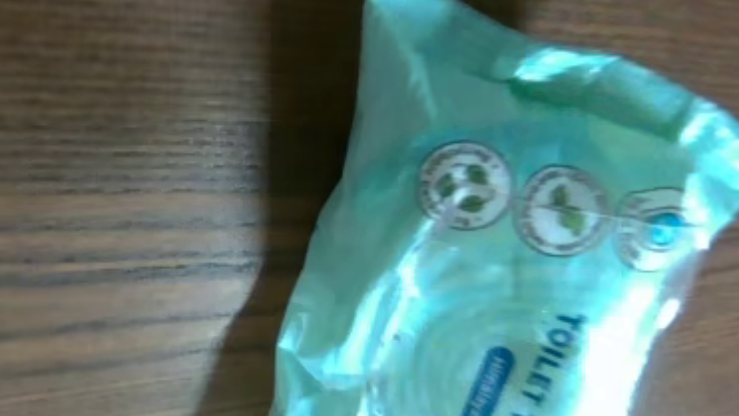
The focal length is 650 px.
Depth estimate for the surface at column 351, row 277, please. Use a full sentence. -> From where the picture was taken, the surface at column 351, row 277 is about 12.4 cm away.
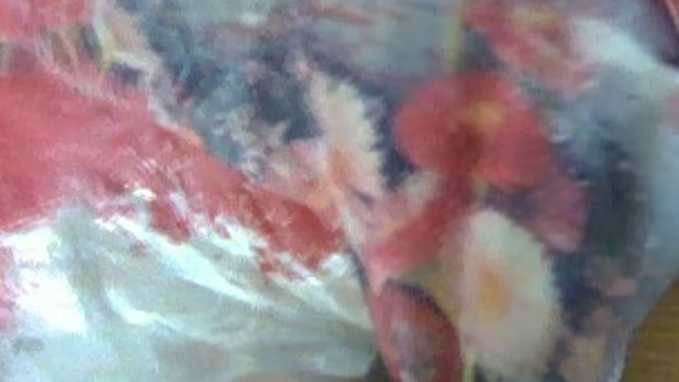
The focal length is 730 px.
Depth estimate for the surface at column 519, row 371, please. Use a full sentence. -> From where the picture was taken, the surface at column 519, row 371 is about 7.7 cm away.
